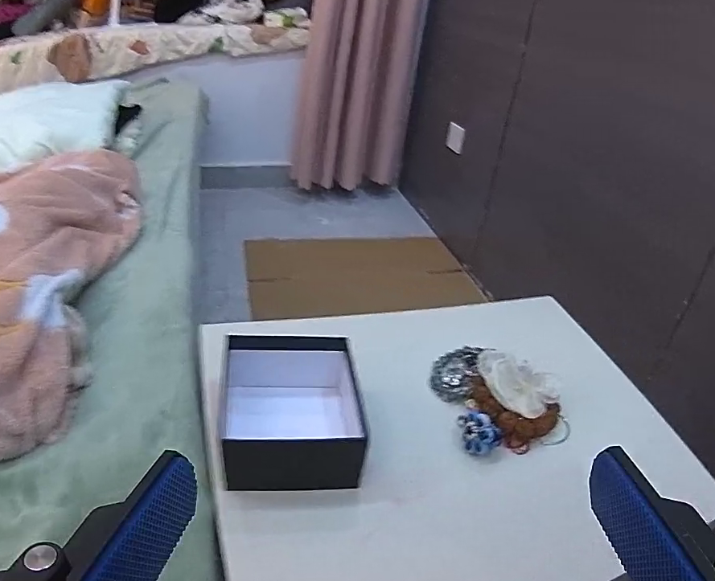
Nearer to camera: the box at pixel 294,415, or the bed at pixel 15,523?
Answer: The bed
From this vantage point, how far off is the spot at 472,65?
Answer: Approx. 1.456 m
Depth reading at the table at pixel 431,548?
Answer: Approx. 0.322 m
